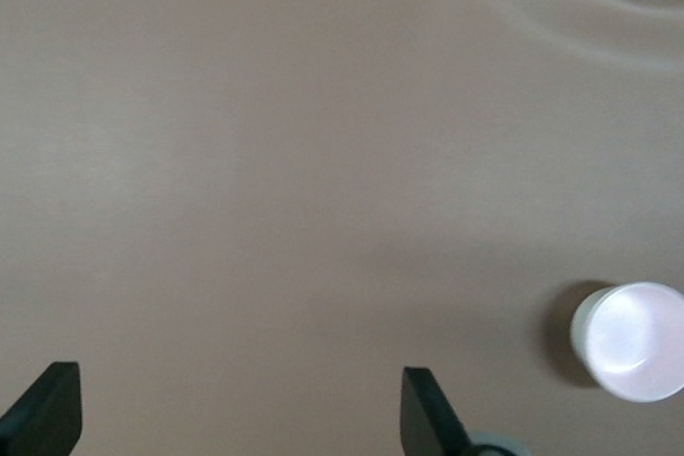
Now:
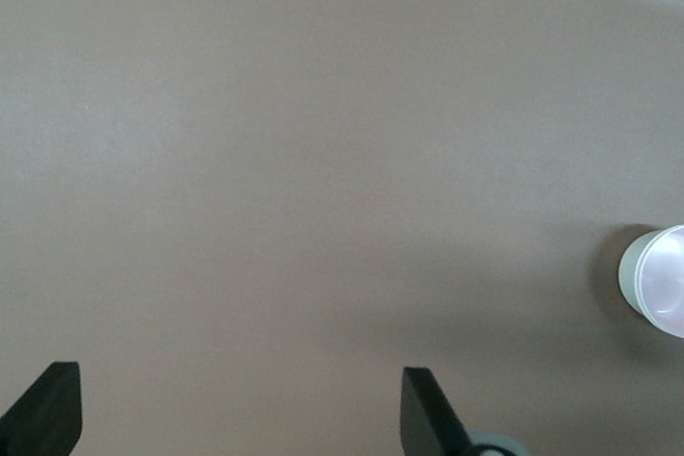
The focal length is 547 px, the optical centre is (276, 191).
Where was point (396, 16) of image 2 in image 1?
[342, 76]
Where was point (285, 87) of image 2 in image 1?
[233, 148]
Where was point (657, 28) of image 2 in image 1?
[603, 84]
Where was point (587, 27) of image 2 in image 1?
[533, 83]
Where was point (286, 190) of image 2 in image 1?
[235, 249]
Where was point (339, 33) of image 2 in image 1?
[287, 93]
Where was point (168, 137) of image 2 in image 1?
[119, 198]
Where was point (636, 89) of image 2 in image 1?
[584, 144]
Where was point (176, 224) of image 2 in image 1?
[128, 283]
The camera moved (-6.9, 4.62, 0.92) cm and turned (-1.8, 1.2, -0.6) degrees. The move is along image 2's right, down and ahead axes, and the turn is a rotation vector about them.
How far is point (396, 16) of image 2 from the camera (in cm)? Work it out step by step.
In image 1: (342, 76)
Lens distortion: small
With the camera's turn undone = (342, 76) rotated by (1.8, -1.2, 0.6) degrees = (332, 59)
Disparity in x = 332 - 396 = -64 px
Pixels from centre = 332 - 276 = 56 px
Depth = (focal length * move right - pixels from centre * move ahead) / disparity = (547 * (-6.9) - 56 * 0.92) / (-64) = (-3774.3 - 51.52) / (-64) = -3825.82 / (-64) = 59.8 cm
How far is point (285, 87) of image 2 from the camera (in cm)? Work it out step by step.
In image 1: (233, 148)
Lens distortion: small
With the camera's turn undone = (233, 148) rotated by (1.8, -1.2, 0.6) degrees = (222, 130)
Disparity in x = 222 - 285 = -63 px
Pixels from centre = 222 - 276 = -54 px
Depth = (focal length * move right - pixels from centre * move ahead) / disparity = (547 * (-6.9) - (-54) * 0.92) / (-63) = (-3774.3 - (-49.68)) / (-63) = -3724.62 / (-63) = 59.1 cm
